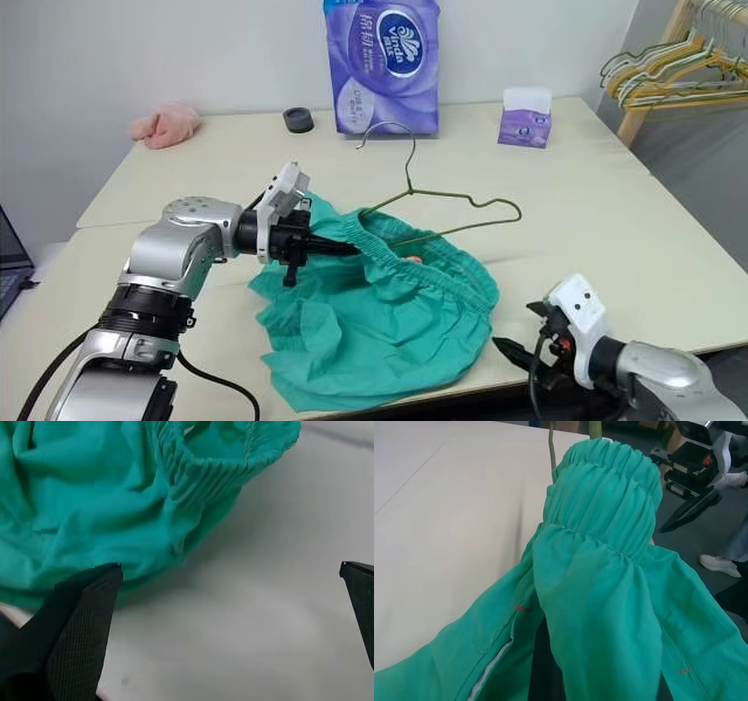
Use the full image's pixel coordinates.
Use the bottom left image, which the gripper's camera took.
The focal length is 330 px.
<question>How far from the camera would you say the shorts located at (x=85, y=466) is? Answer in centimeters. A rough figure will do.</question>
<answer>16 centimeters</answer>
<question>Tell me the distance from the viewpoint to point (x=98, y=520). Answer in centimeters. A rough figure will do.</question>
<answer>14 centimeters</answer>
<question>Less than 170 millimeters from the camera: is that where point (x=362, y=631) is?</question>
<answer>yep</answer>
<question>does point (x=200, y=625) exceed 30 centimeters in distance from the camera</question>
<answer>nope</answer>
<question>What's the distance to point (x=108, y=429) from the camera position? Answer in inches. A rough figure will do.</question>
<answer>6 inches</answer>
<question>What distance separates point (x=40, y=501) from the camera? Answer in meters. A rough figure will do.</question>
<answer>0.16 meters</answer>
